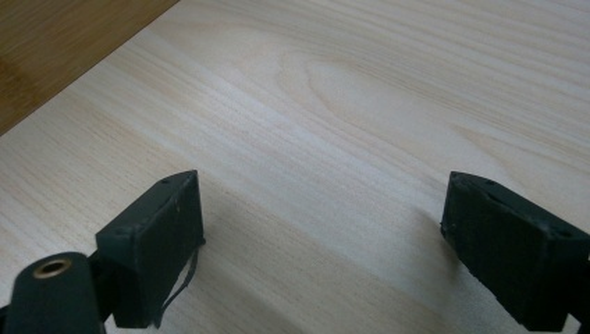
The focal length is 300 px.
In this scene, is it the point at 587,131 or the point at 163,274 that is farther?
the point at 587,131

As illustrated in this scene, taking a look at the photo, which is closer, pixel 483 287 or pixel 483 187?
pixel 483 187

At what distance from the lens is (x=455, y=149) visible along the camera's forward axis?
0.395ft

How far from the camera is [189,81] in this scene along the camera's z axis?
0.142 metres

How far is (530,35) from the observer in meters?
0.151

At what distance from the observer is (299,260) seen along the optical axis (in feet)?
0.334

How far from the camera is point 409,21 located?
0.519ft

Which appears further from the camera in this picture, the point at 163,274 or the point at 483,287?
the point at 483,287

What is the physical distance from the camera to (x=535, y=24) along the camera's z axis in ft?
0.509

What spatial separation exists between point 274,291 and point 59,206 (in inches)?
3.48

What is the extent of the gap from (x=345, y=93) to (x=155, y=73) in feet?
0.301

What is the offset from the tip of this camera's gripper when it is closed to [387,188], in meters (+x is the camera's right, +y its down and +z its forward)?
(0.026, 0.002, 0.001)

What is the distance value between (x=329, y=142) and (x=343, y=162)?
1.0 centimetres

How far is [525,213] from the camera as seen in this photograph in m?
0.062

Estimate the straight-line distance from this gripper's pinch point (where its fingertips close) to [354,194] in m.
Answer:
0.014

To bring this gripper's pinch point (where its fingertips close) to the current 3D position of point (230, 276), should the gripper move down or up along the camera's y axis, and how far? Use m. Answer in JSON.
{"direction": "down", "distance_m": 0.030}

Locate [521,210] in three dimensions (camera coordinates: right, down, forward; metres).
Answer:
(0.048, 0.009, 0.063)

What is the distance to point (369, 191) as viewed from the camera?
0.371ft

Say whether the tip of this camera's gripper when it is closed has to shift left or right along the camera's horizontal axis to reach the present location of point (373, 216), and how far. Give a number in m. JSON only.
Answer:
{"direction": "right", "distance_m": 0.020}

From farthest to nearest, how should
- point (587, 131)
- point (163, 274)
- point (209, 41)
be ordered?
point (209, 41), point (587, 131), point (163, 274)

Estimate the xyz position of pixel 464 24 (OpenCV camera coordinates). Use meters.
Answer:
(0.088, -0.074, 0.156)

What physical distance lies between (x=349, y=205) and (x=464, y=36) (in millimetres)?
111

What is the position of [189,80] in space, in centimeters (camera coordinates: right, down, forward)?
(-5.0, -4.1, 14.3)

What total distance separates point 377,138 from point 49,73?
15.1 centimetres

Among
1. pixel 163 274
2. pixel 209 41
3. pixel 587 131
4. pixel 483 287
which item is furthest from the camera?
pixel 209 41

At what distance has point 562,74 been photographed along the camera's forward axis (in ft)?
0.452
